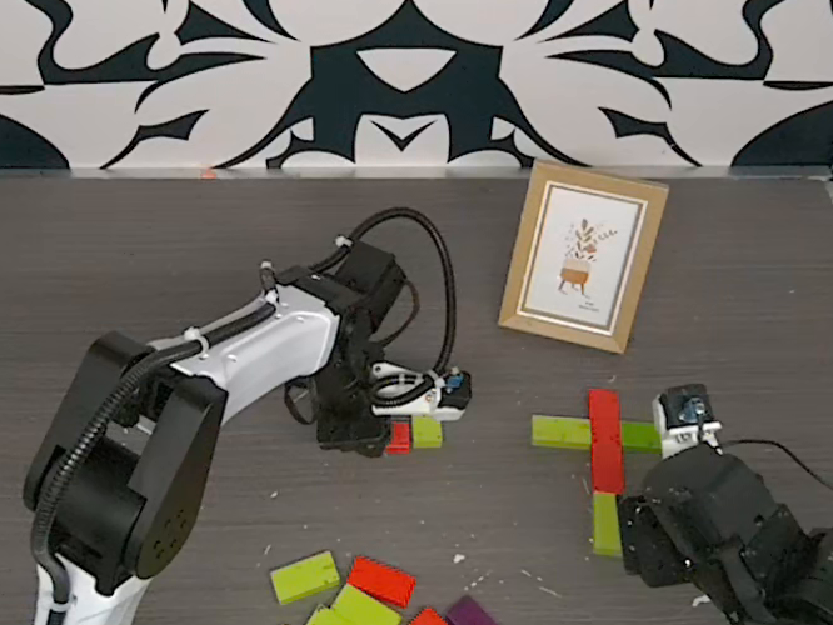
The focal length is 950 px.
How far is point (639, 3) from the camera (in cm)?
108.5
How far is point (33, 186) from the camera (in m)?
1.236
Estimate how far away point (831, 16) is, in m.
1.105
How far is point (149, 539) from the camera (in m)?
0.555
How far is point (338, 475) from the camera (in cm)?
96.3
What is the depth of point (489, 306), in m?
1.093
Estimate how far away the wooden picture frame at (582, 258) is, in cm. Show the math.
Opposite edges: (564, 340), (600, 175)
True size ≈ 18.8 cm
Apparent size = √((600 − 564)² + (340 − 175)²) = 169 px
Depth = focal length × true size ÷ apparent size = 950 × 18.8 ÷ 169 = 105.7 cm
